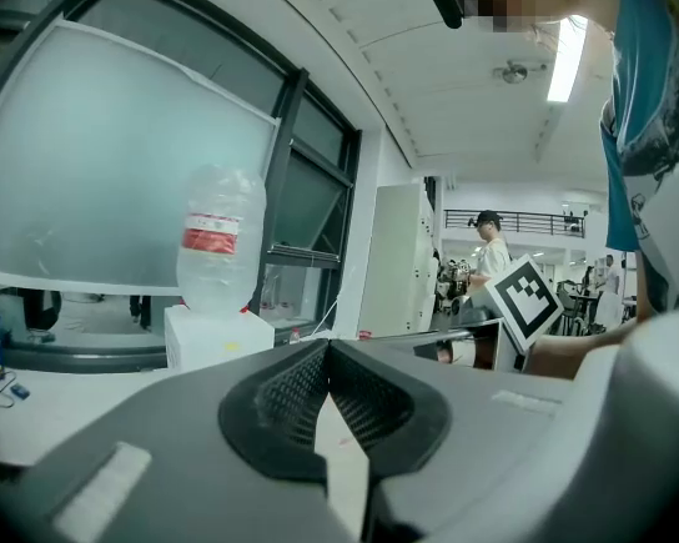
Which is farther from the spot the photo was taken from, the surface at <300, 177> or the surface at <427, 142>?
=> The surface at <427, 142>, by depth.
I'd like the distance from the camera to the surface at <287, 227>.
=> Roughly 1.44m from the viewpoint.
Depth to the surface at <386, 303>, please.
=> Looks like 1.57m.
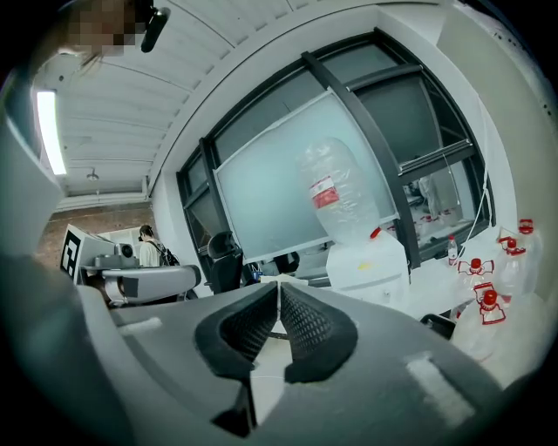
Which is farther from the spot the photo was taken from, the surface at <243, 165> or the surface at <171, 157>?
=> The surface at <171, 157>, by depth.
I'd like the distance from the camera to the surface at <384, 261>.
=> Roughly 0.37m from the viewpoint.
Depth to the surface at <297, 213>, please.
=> Looks like 1.14m.
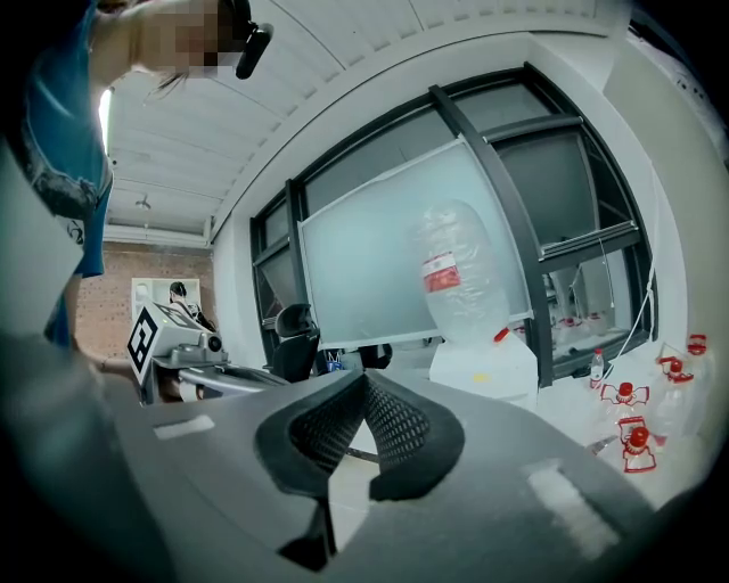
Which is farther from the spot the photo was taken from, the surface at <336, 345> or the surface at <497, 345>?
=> The surface at <336, 345>, by depth.
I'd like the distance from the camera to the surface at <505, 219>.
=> Roughly 0.76m from the viewpoint.
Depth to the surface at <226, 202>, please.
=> Looks like 1.84m.
